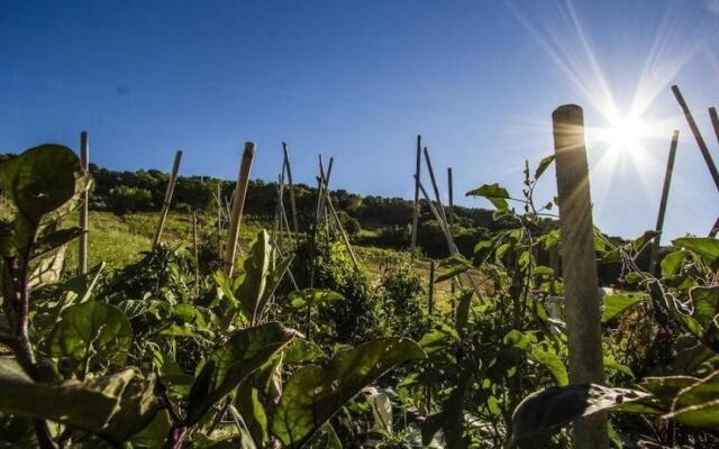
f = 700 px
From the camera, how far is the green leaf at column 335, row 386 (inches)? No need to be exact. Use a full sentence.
The green leaf at column 335, row 386 appears at a camera distance of 25 in.
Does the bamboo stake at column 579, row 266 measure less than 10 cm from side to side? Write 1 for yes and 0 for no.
1
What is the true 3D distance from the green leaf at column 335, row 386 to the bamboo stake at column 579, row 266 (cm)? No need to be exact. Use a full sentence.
The segment joining the green leaf at column 335, row 386 and the bamboo stake at column 579, row 266 has a length of 61 cm.
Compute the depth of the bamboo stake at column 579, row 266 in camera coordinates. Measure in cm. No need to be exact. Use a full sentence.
The bamboo stake at column 579, row 266 lies at roughly 111 cm from the camera.
